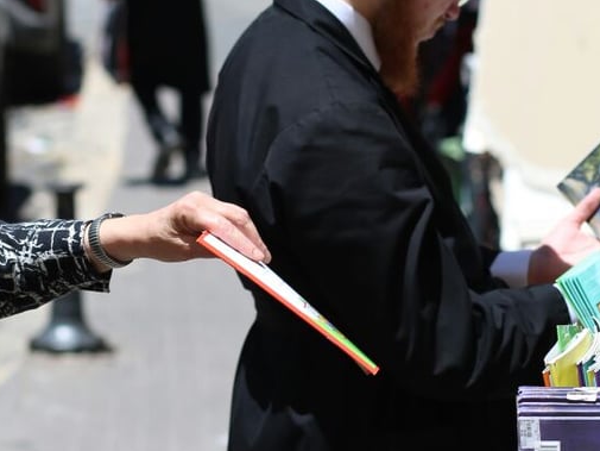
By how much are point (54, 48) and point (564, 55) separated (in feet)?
24.9

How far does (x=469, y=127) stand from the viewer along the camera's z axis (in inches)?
246

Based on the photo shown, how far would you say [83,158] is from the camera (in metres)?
11.8

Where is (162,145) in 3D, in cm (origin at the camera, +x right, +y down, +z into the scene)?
(-76, -44, 1086)

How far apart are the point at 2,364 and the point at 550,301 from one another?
529 centimetres

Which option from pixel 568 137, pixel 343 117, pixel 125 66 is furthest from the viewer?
pixel 125 66

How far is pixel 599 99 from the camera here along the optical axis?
608 centimetres

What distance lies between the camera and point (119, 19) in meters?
11.2

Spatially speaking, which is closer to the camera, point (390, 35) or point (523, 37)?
point (390, 35)

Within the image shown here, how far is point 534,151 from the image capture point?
607 cm

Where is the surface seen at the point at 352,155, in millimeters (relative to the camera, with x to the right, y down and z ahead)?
(76, -102, 2854)

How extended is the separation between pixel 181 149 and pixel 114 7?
1.02 metres

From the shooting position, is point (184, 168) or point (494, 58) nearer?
point (494, 58)

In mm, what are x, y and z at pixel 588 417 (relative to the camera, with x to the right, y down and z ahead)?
(382, 253, 2608)

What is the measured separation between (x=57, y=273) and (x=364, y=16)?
632 mm

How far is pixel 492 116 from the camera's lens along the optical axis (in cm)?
625

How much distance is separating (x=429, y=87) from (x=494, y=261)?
4.83 meters

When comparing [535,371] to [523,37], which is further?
[523,37]

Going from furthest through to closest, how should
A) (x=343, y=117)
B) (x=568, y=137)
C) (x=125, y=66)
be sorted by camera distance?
(x=125, y=66)
(x=568, y=137)
(x=343, y=117)

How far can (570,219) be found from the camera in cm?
333

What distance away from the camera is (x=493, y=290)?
3.04m

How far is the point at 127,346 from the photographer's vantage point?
8.16m

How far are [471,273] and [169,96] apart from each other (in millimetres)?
10861
